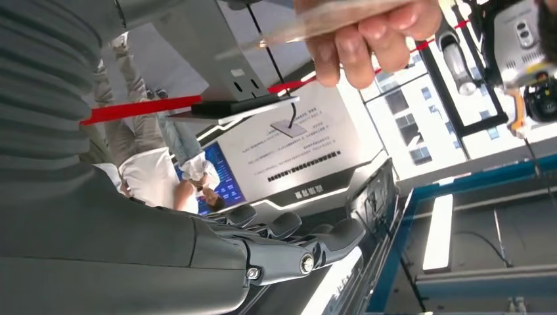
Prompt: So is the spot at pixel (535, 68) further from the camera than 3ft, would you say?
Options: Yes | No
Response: Yes

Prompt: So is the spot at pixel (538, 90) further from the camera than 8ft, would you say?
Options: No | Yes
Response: No

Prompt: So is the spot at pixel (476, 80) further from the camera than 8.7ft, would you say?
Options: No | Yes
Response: No

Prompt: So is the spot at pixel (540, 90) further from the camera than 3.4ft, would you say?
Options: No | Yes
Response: Yes

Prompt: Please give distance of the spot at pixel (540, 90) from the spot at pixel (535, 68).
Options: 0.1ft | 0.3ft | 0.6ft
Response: 0.6ft

